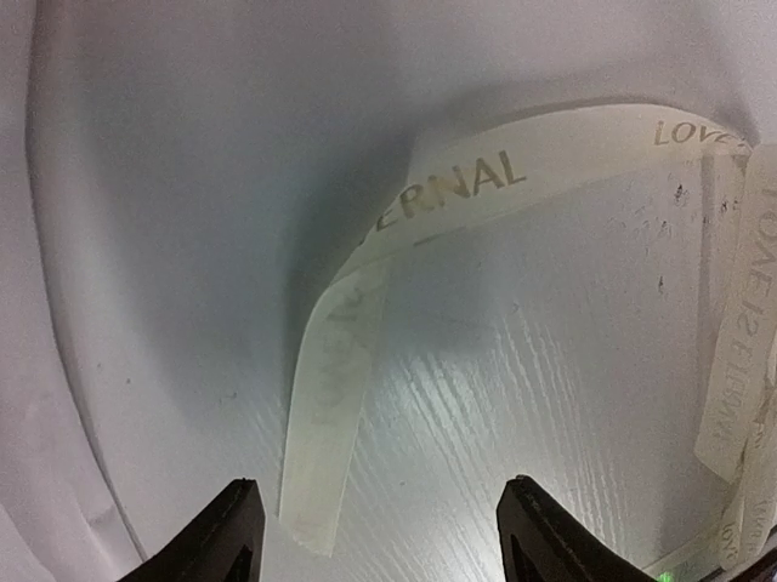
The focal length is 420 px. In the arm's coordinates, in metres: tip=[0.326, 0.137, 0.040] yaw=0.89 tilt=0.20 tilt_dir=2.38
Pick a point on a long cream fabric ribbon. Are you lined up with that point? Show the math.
Long cream fabric ribbon: pixel (330, 412)
Where the gripper would land: (384, 409)
Error right in the picture ≈ -0.017 m
Error up in the picture ≈ -0.001 m
Picture right, in the arm's axes = (cos(yaw), sin(yaw)) = (cos(0.89), sin(0.89)) = (0.629, 0.777)
Picture up, in the arm's axes = (-sin(yaw), cos(yaw)) = (-0.777, 0.629)
Move = error right * picture right + error up * picture up = -0.017 * (0.629, 0.777) + (-0.001) * (-0.777, 0.629) = (-0.010, -0.014) m
New position = tip + move = (0.326, 0.137) + (-0.010, -0.014) = (0.316, 0.123) m
Distance to move = sqrt((-0.010)^2 + (-0.014)^2) = 0.017 m
Lined up (within 0.02 m)? 0.017 < 0.02, so yes
